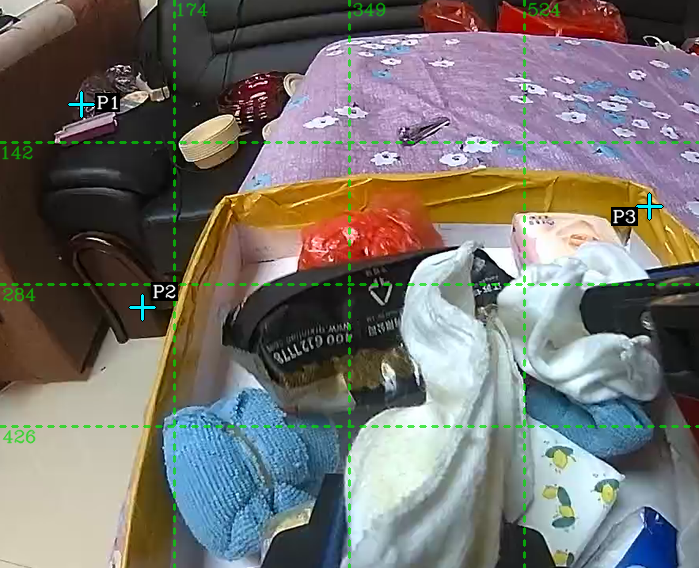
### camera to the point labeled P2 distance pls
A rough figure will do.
The distance from the camera to the point labeled P2 is 1264 mm.

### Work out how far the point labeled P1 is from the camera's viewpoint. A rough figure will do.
The range from the camera to the point labeled P1 is 1167 mm.

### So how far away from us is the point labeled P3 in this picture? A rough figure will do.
The camera sees the point labeled P3 at a depth of 217 mm.

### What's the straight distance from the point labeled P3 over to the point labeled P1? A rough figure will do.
Measured in 3D, the distance from the point labeled P3 to the point labeled P1 is 1408 mm.

